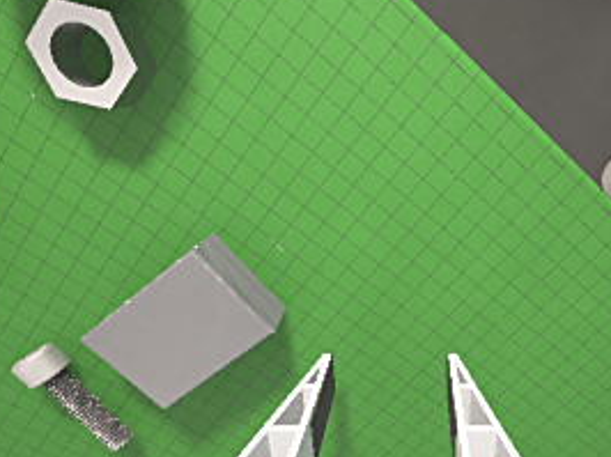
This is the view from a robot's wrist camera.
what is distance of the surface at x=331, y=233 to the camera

6.7 inches

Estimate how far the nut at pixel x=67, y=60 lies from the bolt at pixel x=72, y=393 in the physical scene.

4.7 inches

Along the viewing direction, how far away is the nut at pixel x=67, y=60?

6.4 inches

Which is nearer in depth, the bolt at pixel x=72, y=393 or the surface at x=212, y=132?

the surface at x=212, y=132

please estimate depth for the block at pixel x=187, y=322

6.6 inches

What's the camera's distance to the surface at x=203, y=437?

8.2 inches

